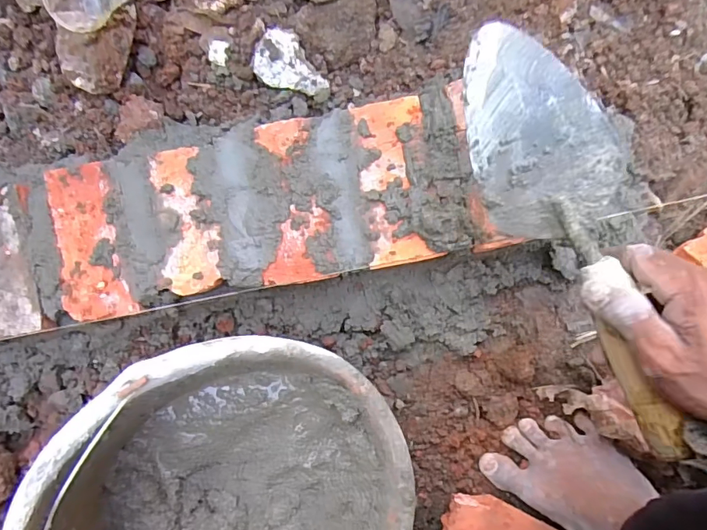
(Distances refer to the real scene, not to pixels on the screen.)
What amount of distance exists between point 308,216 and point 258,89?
169mm

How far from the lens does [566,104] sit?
34.4 centimetres

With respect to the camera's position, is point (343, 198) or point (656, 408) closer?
point (656, 408)

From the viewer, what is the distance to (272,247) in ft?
1.496

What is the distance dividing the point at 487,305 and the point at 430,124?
0.641 feet

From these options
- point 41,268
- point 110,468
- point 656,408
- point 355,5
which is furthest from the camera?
point 355,5

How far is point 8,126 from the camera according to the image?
1.756ft

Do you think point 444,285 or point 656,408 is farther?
point 444,285

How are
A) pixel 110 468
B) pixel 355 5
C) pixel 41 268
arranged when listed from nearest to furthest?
pixel 110 468 → pixel 41 268 → pixel 355 5

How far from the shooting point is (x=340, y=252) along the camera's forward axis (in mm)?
454

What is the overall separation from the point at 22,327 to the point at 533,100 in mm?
501

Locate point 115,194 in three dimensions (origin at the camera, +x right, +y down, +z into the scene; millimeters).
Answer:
(-236, -69, 459)

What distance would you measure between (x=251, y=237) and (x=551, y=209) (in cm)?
25.8

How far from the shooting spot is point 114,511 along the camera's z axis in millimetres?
397

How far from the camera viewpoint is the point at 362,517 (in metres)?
0.391

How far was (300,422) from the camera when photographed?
0.423m

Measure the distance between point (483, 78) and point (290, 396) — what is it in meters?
0.294

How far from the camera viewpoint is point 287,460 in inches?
16.68

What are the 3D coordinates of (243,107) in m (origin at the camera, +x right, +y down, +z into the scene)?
(-0.122, -0.170, 0.525)

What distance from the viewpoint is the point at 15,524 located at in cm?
28.0

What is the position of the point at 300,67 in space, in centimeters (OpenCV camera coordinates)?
(-5.8, -20.8, 51.8)

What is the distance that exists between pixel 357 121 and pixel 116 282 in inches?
11.13

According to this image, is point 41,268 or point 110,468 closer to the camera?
point 110,468
